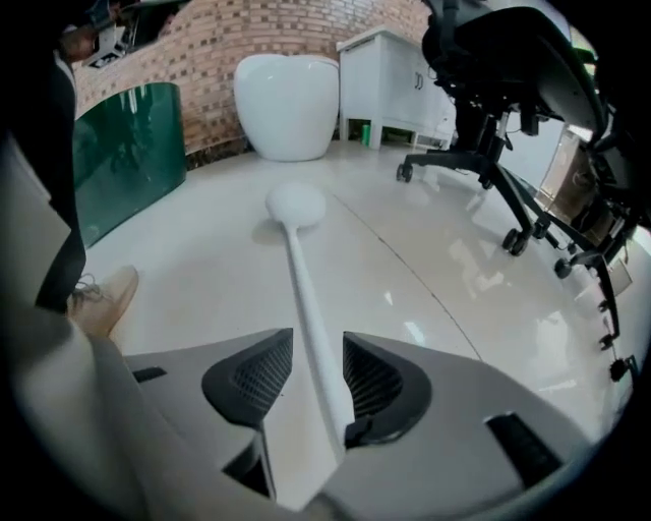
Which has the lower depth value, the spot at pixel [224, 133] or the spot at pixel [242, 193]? the spot at pixel [242, 193]
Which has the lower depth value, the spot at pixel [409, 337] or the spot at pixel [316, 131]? the spot at pixel [409, 337]
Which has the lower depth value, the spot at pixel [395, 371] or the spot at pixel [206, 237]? the spot at pixel [395, 371]
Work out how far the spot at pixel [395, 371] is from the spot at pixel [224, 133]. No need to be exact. 138 centimeters
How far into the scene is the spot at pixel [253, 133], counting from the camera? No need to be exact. 62 centimeters
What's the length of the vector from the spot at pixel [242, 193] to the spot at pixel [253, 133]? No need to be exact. 48 centimeters
